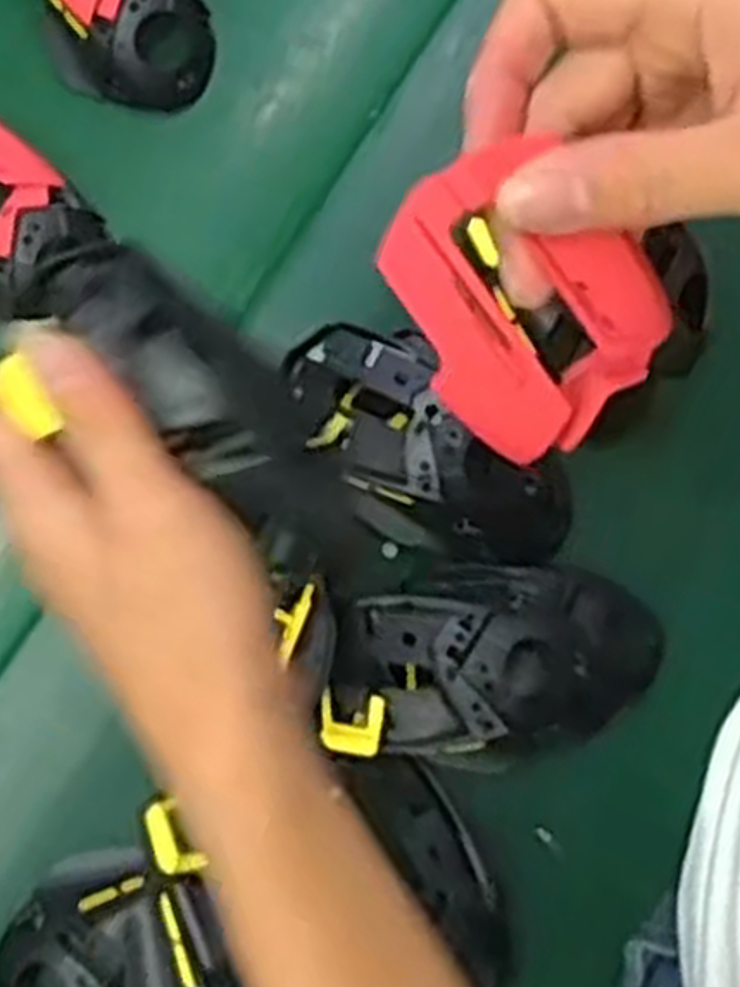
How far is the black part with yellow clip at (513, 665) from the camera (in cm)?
56.9
